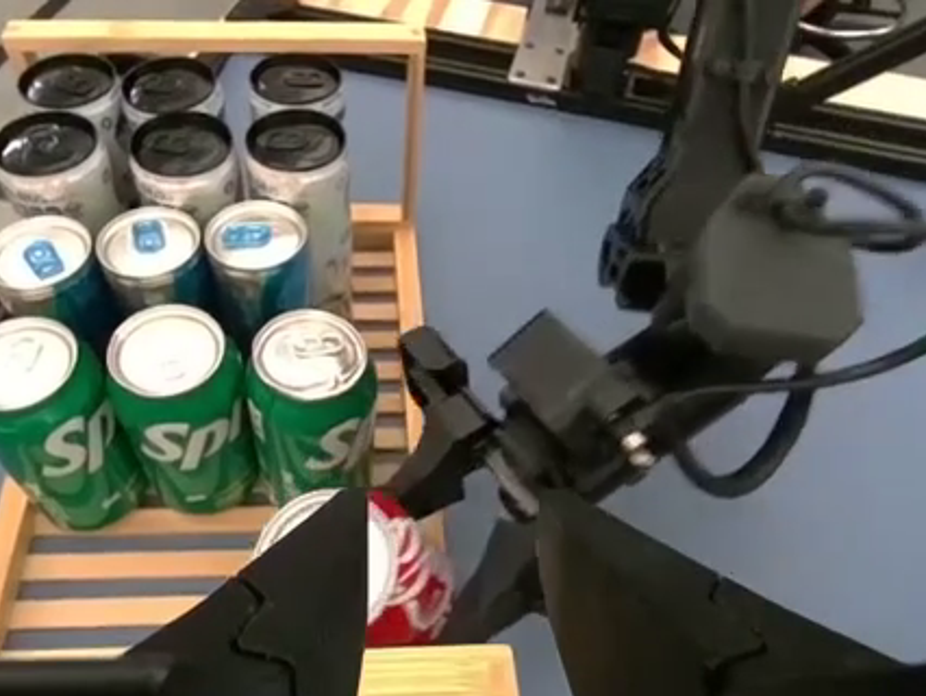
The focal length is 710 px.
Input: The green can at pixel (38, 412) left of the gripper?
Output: Yes
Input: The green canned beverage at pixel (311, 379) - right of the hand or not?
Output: No
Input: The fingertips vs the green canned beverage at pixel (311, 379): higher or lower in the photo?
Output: Lower
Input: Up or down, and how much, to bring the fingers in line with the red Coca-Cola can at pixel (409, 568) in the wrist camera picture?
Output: Down 4.2 inches
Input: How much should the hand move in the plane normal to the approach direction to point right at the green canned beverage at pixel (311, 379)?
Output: Left 1.8 inches, down 1.9 inches
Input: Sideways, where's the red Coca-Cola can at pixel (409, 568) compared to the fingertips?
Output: Left 0.1 inches
